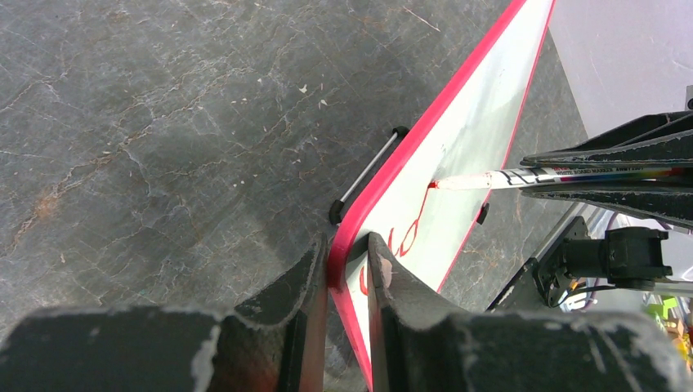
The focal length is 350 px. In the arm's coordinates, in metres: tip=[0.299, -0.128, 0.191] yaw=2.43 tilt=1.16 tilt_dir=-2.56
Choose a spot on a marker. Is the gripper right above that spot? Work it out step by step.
Marker: pixel (523, 177)
Spot straight below the gripper: (235, 255)
Gap right in the picture ≈ 0.095 m
Gap up in the picture ≈ 0.034 m
Picture right, in the arm's axes = (cos(yaw), sin(yaw)) = (cos(2.43), sin(2.43)) = (-0.757, 0.653)
Picture up, in the arm's axes = (-sin(yaw), cos(yaw)) = (-0.653, -0.757)
Move = gap right · picture right + gap up · picture up = 0.095 · (-0.757, 0.653) + 0.034 · (-0.653, -0.757) = (-0.094, 0.036) m
Target = tip + move = (0.299, -0.128) + (-0.094, 0.036) = (0.205, -0.092) m
Distance to move = √((-0.094)² + 0.036²) = 0.101 m
Lined up (within 0.02 m)? 0.101 ≥ 0.02, so no
